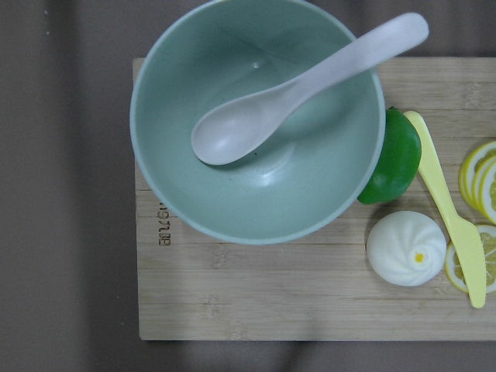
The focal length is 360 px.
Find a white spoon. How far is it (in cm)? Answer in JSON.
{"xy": [236, 127], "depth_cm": 23.1}
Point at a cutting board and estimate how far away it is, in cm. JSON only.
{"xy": [312, 287], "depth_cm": 30.3}
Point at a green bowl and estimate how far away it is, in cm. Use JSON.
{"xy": [229, 49], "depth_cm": 22.5}
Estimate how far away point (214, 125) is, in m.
0.232
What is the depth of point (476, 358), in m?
0.318
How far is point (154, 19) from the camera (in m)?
0.303
